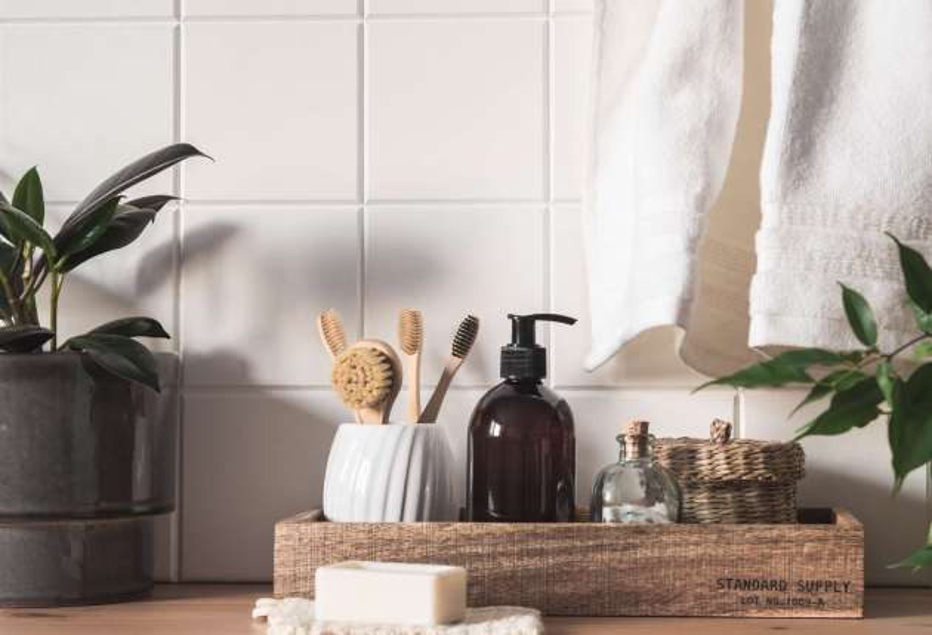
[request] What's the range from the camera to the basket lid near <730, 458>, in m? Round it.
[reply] 1.25
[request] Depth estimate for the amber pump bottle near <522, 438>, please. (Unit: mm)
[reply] 1286
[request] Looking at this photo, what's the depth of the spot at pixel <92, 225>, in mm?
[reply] 1281
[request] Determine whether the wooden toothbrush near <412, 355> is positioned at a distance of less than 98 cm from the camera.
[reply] No.
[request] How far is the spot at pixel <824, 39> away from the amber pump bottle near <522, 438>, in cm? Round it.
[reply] 37
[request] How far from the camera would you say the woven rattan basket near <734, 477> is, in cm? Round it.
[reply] 124
